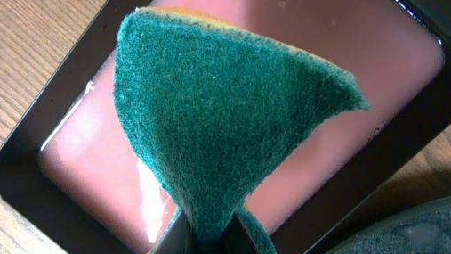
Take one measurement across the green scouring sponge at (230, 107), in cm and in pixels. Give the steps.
Actual size ≈ 5.6 cm
Opposite edges: (139, 9), (280, 162)
Size in the image = √((280 - 139)² + (162 - 9)²) = 208 px
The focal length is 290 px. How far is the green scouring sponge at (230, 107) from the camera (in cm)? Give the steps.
Depth = focal length × actual size / size in the image = 290 × 5.6 / 208 = 7.8 cm
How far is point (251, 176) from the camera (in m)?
0.08
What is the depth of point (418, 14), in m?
0.18
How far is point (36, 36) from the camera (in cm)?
21.2
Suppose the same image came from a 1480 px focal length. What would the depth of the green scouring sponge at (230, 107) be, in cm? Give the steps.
Depth = focal length × actual size / size in the image = 1480 × 5.6 / 208 = 39.8 cm
